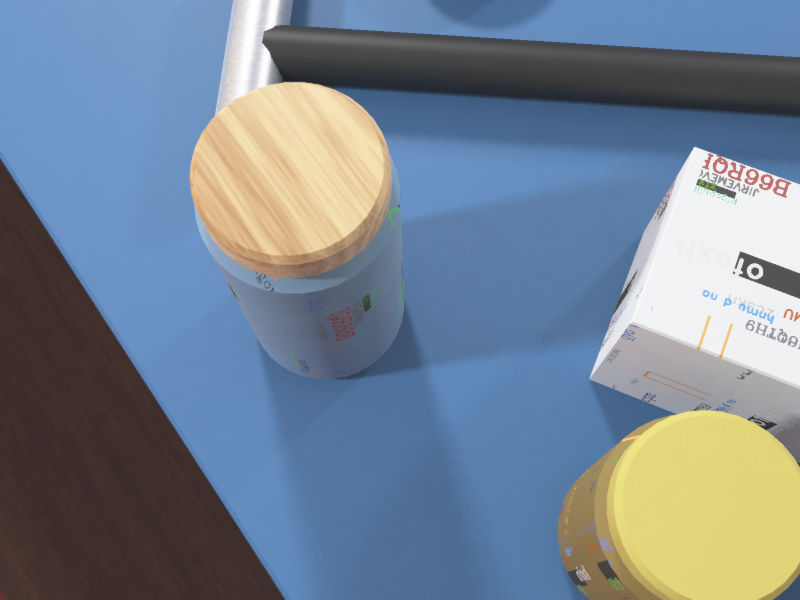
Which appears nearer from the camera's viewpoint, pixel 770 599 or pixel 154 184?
pixel 770 599

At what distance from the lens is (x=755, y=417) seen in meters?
0.358

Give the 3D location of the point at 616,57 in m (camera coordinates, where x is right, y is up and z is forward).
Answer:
(0.093, 0.104, 0.416)

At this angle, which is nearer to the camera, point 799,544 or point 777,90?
point 799,544

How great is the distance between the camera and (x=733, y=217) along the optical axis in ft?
1.092

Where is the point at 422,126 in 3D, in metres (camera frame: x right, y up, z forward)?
(0.010, 0.078, 0.436)

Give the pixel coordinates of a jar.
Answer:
[685,514]

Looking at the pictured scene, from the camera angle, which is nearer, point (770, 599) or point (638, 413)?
point (770, 599)

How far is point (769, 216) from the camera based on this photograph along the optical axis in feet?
1.091

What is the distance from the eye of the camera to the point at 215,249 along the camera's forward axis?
29.3 cm

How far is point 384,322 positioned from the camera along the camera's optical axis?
0.361 metres

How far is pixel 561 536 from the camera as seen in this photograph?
1.194 ft

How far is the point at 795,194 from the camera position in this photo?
335mm

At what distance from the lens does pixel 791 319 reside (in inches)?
12.64

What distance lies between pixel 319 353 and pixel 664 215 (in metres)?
0.135

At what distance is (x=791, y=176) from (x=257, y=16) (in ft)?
0.801

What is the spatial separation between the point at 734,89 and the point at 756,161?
35 mm

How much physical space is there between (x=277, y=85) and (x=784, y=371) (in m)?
0.186
